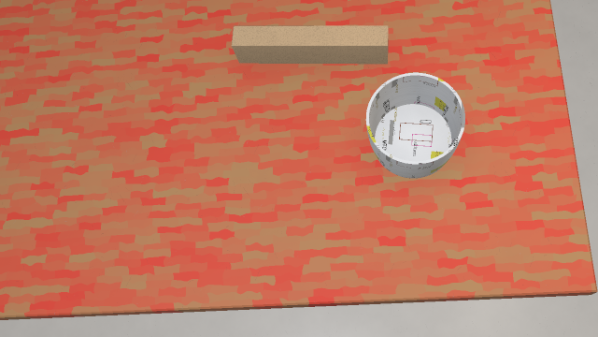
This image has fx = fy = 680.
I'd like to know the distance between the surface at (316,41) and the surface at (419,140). About 0.173 meters
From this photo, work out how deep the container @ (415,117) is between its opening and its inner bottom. About 0.070 meters
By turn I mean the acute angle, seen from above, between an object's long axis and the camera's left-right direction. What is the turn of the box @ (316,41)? About 4°
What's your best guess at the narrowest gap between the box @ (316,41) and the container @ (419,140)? About 0.052 meters
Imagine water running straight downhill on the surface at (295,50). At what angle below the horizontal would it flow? About 89°
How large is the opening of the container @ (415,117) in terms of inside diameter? About 0.103 meters
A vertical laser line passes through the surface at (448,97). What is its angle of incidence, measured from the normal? About 87°
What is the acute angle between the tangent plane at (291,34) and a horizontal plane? About 0°
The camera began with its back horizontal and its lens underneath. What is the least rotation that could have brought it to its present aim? About 19°
